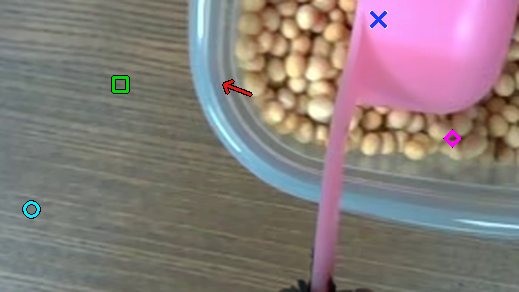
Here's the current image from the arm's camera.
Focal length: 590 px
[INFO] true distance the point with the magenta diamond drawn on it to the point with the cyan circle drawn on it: 16.1 cm
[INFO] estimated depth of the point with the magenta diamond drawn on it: 16.7 cm
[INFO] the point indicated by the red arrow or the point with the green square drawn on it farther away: the point with the green square drawn on it
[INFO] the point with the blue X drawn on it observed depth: 12.9 cm
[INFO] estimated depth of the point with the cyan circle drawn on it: 23.7 cm
